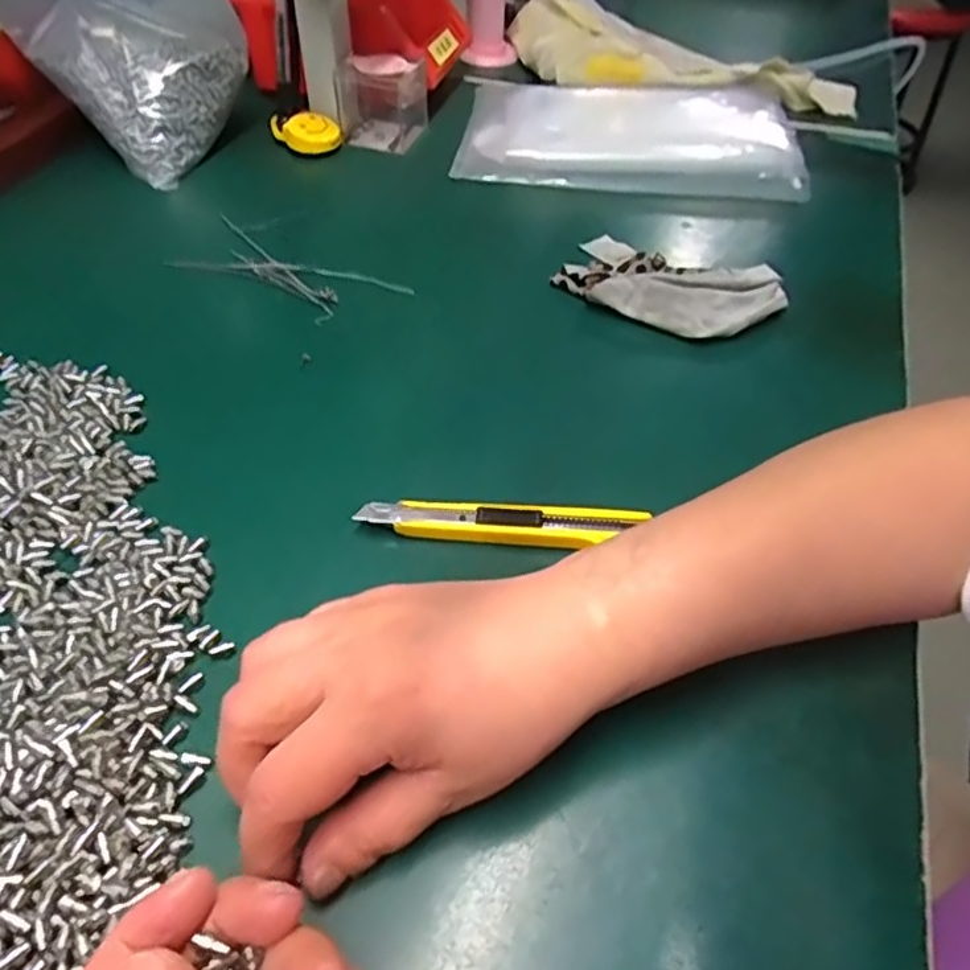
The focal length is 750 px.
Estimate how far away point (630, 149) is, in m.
0.591
